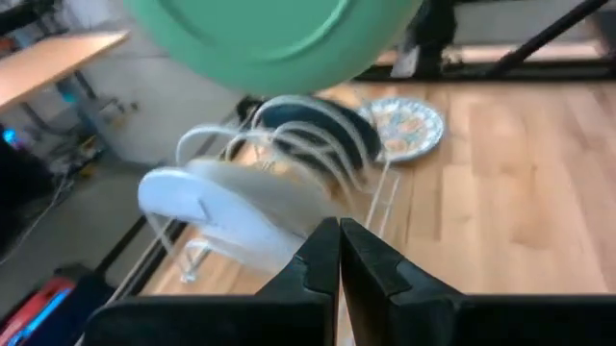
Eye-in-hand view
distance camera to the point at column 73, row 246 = 173.6 cm
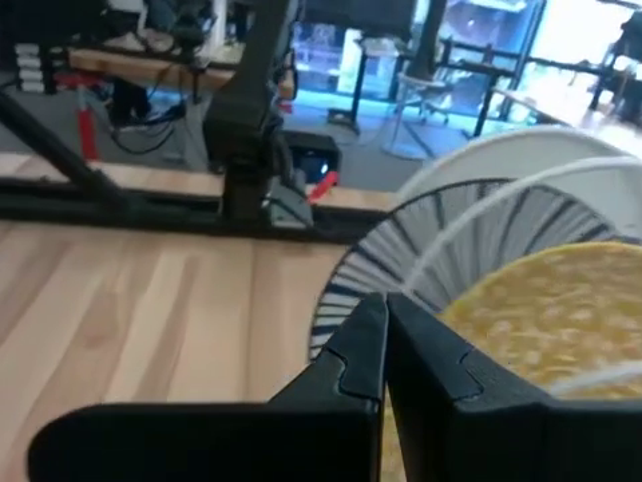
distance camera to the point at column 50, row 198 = 53.4 cm
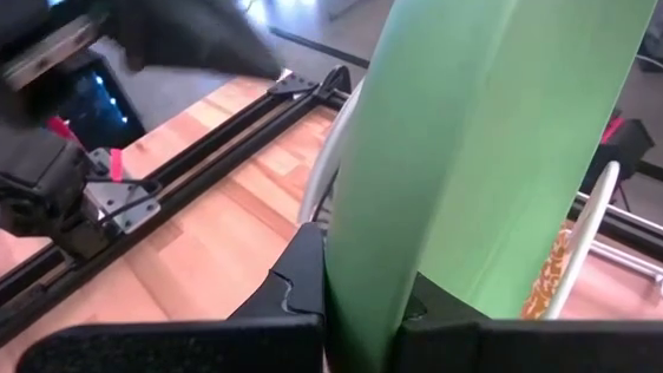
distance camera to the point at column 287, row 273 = 7.5 cm
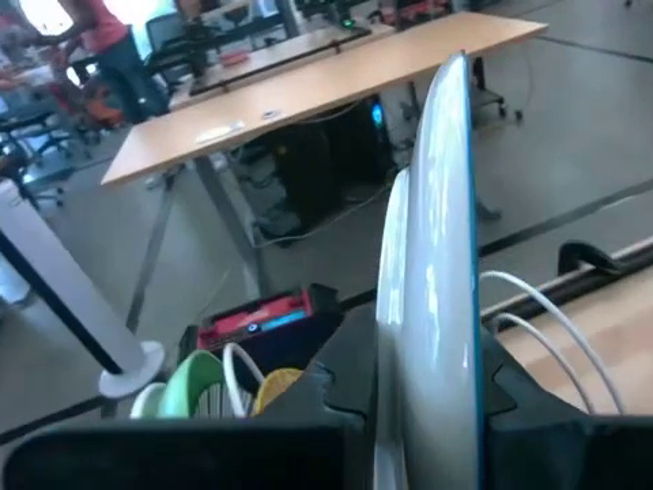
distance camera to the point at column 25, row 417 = 194.3 cm
